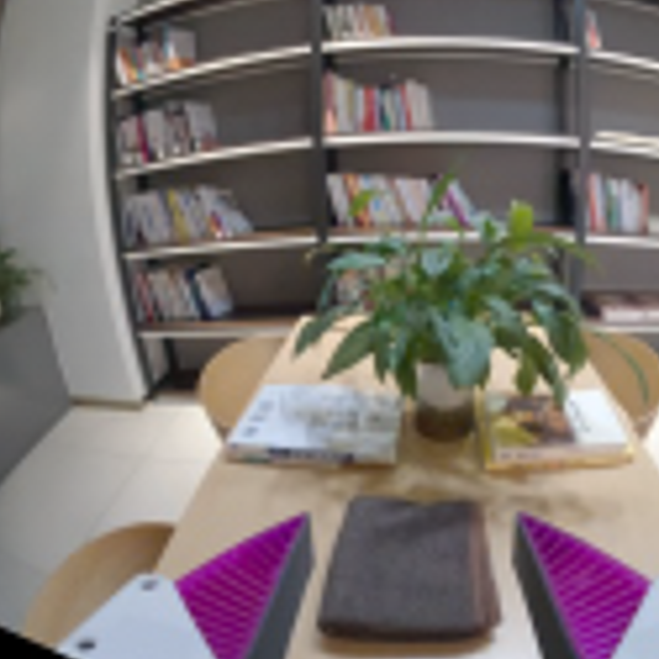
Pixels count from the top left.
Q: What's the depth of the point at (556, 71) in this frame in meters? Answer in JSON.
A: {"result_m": 1.65}
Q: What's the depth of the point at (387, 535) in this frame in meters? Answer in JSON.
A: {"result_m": 0.47}
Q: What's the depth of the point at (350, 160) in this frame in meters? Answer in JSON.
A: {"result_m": 2.03}
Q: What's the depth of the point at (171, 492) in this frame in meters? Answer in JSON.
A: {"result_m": 1.72}
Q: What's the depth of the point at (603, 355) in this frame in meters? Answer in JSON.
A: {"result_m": 0.96}
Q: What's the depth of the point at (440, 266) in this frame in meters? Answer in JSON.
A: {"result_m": 0.52}
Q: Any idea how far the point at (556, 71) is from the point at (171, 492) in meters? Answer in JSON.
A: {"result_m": 2.45}
